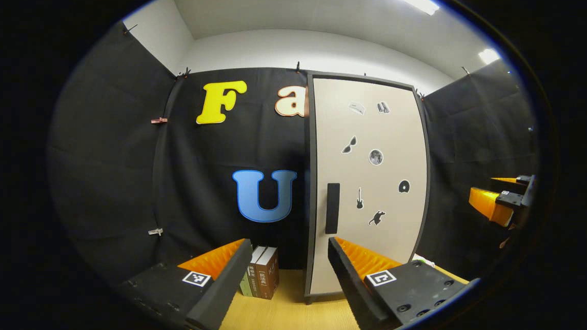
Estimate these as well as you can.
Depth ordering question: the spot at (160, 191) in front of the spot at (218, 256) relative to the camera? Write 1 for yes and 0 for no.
0
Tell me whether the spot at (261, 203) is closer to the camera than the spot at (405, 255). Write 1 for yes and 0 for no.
0
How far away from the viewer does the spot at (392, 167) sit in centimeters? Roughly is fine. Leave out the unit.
39
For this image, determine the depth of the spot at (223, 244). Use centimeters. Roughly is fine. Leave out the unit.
75
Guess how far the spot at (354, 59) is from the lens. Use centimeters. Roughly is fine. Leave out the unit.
95
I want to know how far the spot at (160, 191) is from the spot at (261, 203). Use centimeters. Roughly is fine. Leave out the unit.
57
